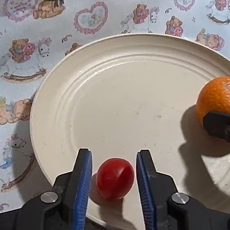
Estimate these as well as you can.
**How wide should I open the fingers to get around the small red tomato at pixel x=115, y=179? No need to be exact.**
24 millimeters

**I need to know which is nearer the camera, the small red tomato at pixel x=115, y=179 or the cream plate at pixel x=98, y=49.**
the small red tomato

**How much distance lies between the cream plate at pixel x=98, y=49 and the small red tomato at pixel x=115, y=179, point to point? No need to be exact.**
133 millimeters

